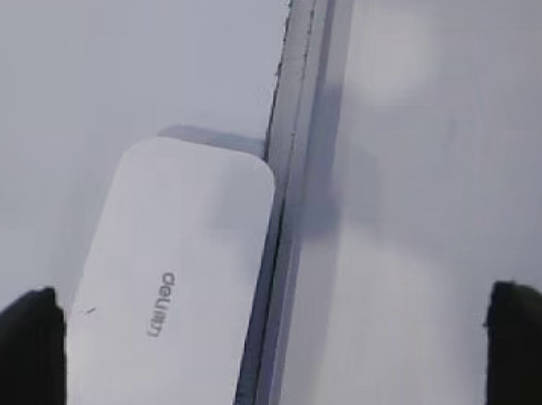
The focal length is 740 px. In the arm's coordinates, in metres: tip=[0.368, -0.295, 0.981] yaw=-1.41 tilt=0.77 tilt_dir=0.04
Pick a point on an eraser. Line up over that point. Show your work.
Eraser: at (167, 328)
Going straight down, the gripper lands at: (220, 386)
Error right in the picture ≈ -0.018 m
Error up in the picture ≈ 0.019 m
Picture right, in the arm's axes = (cos(yaw), sin(yaw)) = (cos(-1.41), sin(-1.41)) = (0.160, -0.987)
Picture up, in the arm's axes = (-sin(yaw), cos(yaw)) = (0.987, 0.160)
Move = error right × picture right + error up × picture up = -0.018 × (0.160, -0.987) + 0.019 × (0.987, 0.160) = (0.016, 0.021) m
Target = tip + move = (0.368, -0.295) + (0.016, 0.021) = (0.384, -0.274) m
Distance to move = √(0.016² + 0.021²) = 0.026 m
Already lined up (within 0.02 m)? 0.026 ≥ 0.02, so no
